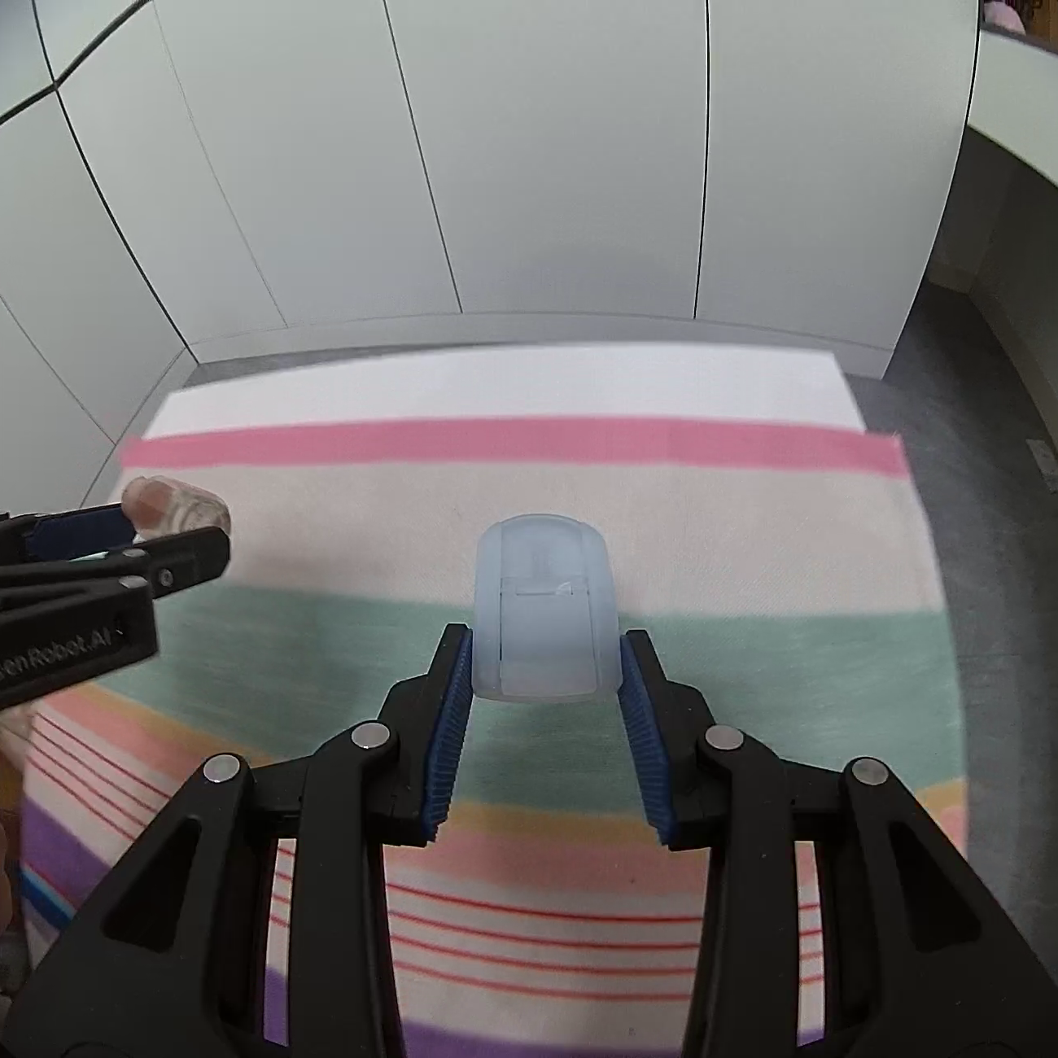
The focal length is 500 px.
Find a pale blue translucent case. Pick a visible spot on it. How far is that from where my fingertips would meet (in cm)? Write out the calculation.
Where the fingertips would meet: pixel (544, 652), depth ≈ 12.9 cm
Pale blue translucent case: pixel (542, 607), depth ≈ 12.2 cm
Ahead = object depth - fingertip depth = 12.2 - 12.9 = -0.7 cm
Right of the fingertips ≈ -0.1 cm
Down from the fingertips ≈ -1.4 cm
Total distance = sqrt(ahead^2 + right^2 + down^2) = sqrt((-0.7)^2 + (-0.1)^2 + (-1.4)^2) = 1.6 cm
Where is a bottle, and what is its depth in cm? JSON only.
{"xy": [177, 505], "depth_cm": 15.7}
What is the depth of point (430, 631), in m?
0.22
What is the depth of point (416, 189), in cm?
74.3
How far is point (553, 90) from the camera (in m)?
0.56
